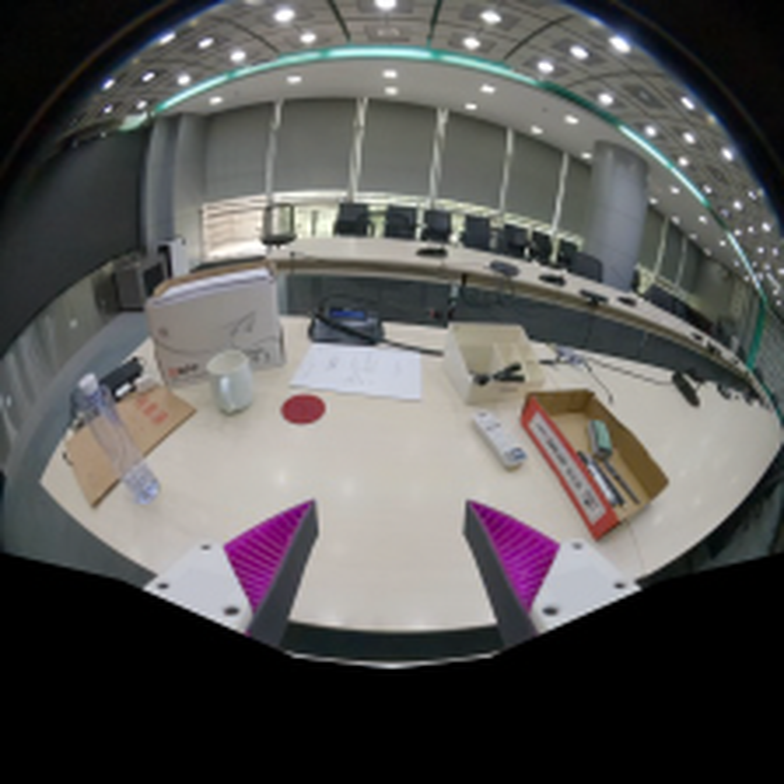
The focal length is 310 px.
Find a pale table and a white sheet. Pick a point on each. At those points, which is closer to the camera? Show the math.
Pale table: pixel (386, 474), depth ≈ 49.6 cm
White sheet: pixel (362, 369), depth ≈ 73.7 cm
Depths: 49.6 < 73.7
Closer: pale table
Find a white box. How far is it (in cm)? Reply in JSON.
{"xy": [211, 323], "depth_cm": 56.3}
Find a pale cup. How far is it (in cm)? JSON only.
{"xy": [232, 379], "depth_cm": 52.0}
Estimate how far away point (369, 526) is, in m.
0.412
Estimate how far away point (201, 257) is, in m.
4.158
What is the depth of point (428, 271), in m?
1.808
